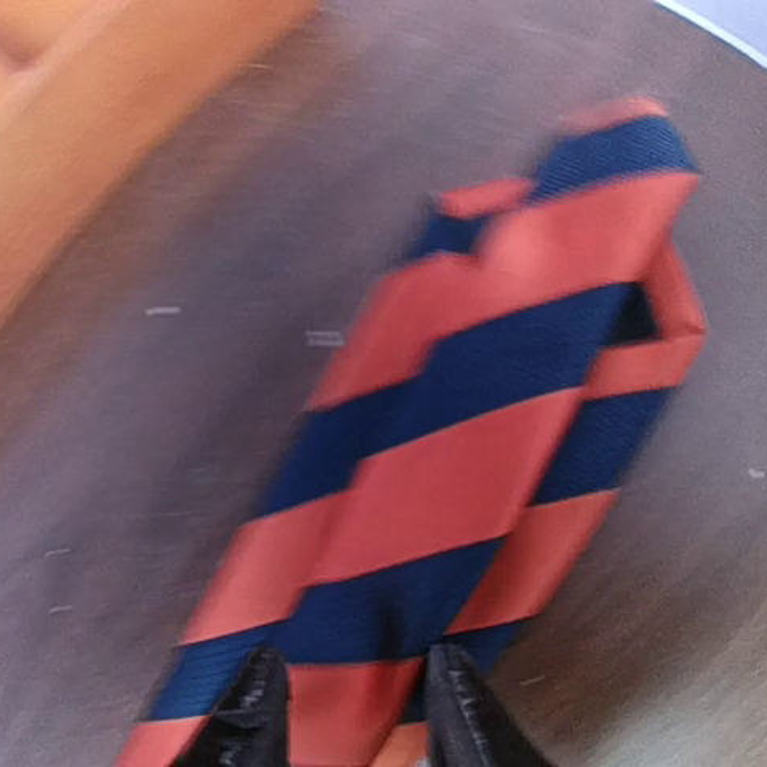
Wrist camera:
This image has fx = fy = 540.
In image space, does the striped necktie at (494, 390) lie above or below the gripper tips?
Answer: above
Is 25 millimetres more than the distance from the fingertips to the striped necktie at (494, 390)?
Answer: no
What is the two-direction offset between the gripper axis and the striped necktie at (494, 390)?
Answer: 27 millimetres to the right / 44 millimetres up
